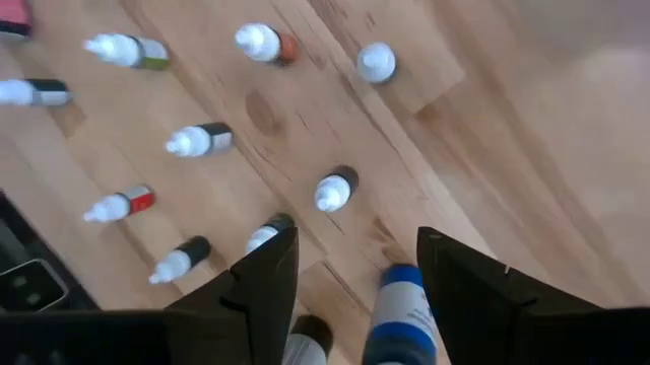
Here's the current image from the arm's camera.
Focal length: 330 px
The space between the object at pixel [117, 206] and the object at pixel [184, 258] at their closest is 3.9 centimetres.
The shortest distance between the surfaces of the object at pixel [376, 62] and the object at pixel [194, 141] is 9.8 centimetres.
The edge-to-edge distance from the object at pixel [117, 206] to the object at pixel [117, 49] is 8.7 centimetres.
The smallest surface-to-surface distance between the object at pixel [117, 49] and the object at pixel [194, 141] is 4.8 centimetres.
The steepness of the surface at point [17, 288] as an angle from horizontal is 79°.
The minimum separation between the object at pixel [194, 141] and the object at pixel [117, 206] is 7.6 centimetres.
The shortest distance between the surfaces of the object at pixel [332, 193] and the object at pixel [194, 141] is 7.0 centimetres.
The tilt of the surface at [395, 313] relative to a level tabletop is 88°.
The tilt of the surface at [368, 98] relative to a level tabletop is 0°.
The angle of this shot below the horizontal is 68°.
